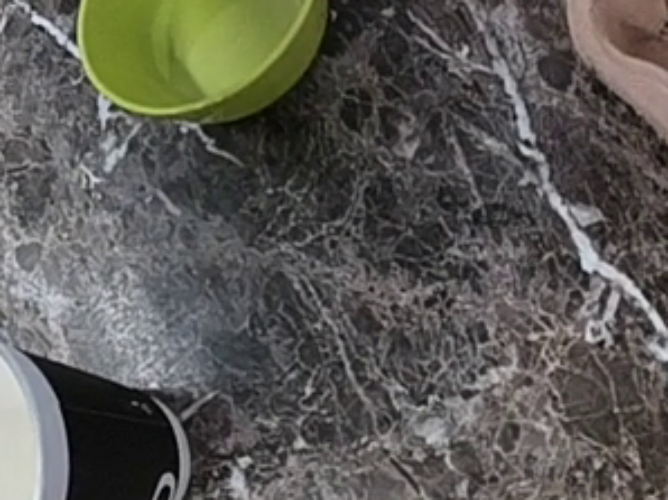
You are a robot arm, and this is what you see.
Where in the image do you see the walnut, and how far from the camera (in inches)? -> not in view
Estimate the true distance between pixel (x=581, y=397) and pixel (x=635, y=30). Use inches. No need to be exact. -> 5
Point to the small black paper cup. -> (x=25, y=447)
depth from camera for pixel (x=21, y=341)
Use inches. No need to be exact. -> 14
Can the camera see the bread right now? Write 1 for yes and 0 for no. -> 0
